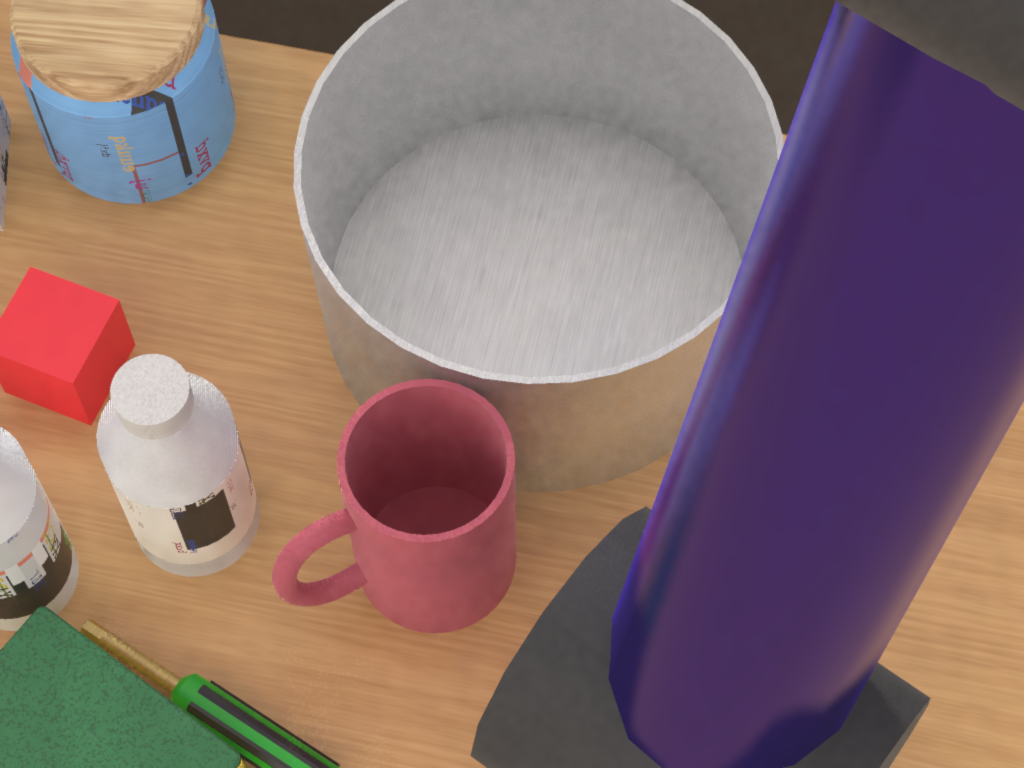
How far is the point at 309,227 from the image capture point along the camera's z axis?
864 mm

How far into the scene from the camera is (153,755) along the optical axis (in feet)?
2.808

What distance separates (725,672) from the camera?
0.609 metres

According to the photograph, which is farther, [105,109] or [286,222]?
[286,222]

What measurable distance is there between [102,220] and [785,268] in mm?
556

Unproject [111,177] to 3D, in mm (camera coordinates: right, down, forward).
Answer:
(-181, -93, 976)

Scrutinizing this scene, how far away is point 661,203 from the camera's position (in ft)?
3.269

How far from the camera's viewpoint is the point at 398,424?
87.1 centimetres

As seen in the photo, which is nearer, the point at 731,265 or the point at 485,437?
the point at 485,437

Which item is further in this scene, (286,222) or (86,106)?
(286,222)

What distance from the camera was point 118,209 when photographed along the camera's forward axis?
1.002m

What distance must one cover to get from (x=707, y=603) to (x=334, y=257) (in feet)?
1.397

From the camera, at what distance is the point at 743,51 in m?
1.576

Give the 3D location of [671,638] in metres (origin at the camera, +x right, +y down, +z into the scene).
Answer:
(0.045, 0.073, 0.616)

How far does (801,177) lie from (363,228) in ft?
1.707

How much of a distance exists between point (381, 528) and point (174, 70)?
0.238 m

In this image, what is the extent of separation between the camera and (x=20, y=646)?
0.876 metres
